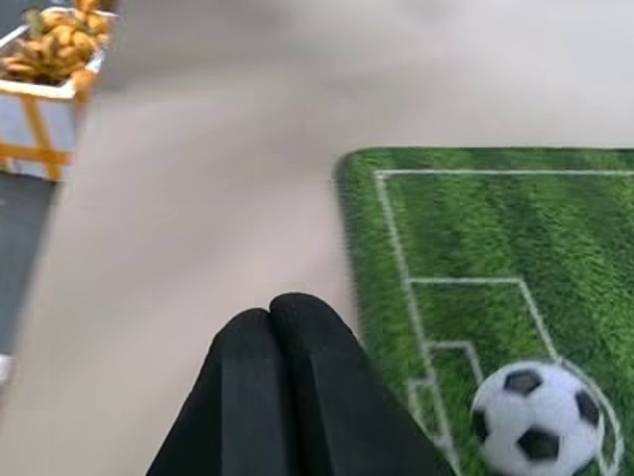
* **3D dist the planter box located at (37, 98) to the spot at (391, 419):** 127 centimetres
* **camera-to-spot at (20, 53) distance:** 135 centimetres
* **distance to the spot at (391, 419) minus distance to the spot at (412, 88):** -18 centimetres
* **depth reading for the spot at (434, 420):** 14 centimetres
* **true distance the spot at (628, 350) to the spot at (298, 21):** 21 centimetres
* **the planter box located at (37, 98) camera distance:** 118 centimetres
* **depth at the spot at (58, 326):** 15 centimetres
